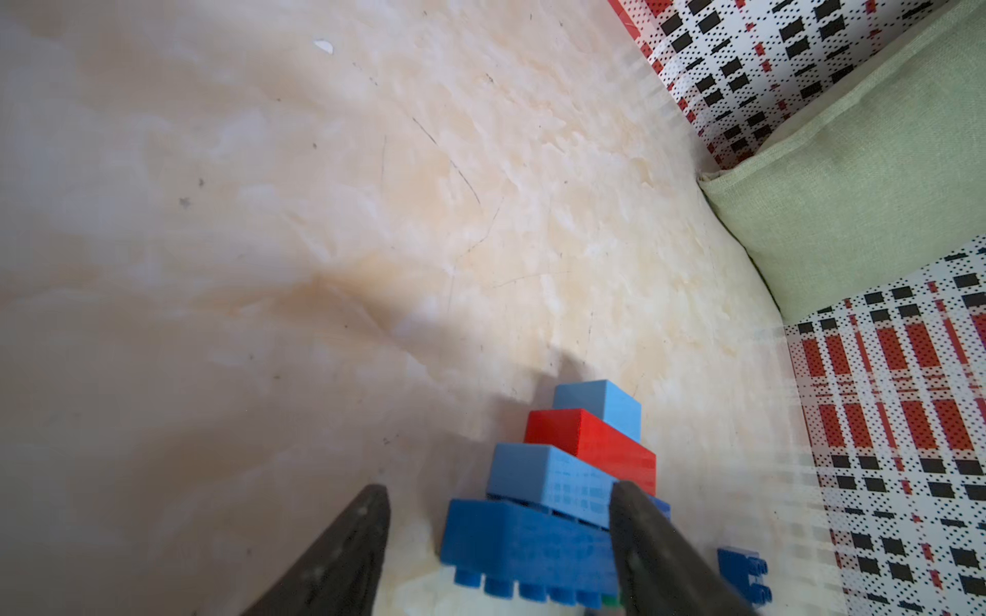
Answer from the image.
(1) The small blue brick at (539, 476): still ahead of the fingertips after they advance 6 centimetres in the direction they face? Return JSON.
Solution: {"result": false}
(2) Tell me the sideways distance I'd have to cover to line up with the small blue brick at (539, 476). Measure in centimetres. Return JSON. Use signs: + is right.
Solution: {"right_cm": 1.5}
